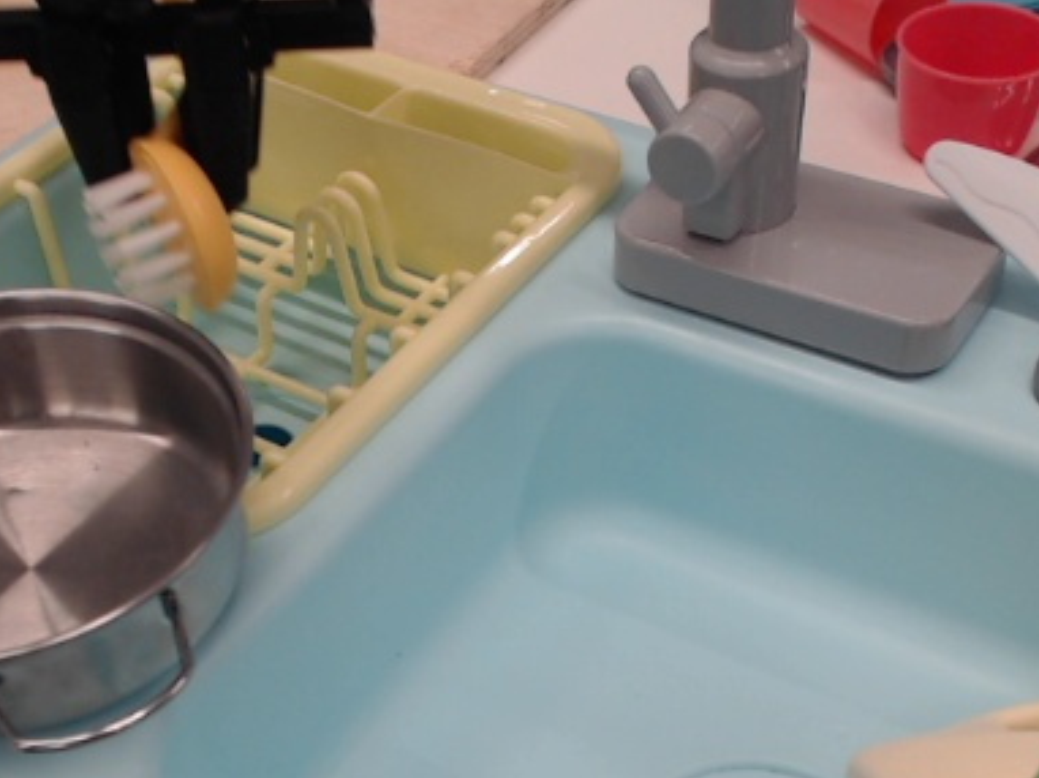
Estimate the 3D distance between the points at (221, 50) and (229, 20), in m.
0.007
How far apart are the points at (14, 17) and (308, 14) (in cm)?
6.8
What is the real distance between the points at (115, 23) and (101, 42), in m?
0.007
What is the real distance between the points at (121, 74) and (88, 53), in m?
0.018
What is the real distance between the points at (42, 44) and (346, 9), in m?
0.070
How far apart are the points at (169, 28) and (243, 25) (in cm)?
2.1
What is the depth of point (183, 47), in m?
0.377
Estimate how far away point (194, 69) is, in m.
0.377
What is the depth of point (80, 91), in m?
0.381
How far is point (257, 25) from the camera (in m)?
0.380
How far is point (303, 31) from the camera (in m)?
0.380
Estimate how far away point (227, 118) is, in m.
0.384
